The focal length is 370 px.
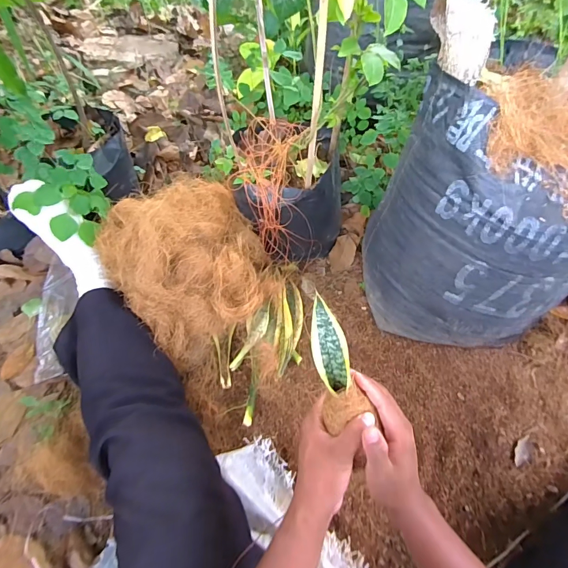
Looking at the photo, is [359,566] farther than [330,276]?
No

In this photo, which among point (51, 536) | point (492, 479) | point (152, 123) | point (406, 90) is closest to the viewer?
point (51, 536)

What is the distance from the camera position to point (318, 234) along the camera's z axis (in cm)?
76.1

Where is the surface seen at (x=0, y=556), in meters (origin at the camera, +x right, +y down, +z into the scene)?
(-0.407, 0.392, 0.534)

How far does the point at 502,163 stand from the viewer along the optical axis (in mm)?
478

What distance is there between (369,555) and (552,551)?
0.244m

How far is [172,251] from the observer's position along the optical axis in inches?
24.52

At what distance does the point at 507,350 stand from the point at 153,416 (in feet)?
2.131

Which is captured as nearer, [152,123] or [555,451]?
[555,451]

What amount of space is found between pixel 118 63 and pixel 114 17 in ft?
1.207

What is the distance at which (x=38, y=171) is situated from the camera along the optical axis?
2.144 feet

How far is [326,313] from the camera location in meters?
0.424

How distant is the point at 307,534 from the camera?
37.5cm

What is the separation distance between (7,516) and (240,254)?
531 millimetres

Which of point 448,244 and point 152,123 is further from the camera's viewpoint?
point 152,123

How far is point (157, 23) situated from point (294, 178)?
1.104 metres

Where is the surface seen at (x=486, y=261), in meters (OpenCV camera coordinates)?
(0.296, -0.032, 0.542)

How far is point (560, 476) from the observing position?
23.97 inches

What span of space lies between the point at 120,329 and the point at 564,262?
68.8 cm

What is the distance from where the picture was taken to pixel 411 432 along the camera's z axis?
1.328 ft

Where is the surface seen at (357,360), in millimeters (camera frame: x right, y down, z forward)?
(146, 151, 735)

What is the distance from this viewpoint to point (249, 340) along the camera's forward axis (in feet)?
2.258

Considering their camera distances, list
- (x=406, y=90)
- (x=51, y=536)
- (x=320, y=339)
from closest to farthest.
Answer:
(x=320, y=339) → (x=51, y=536) → (x=406, y=90)
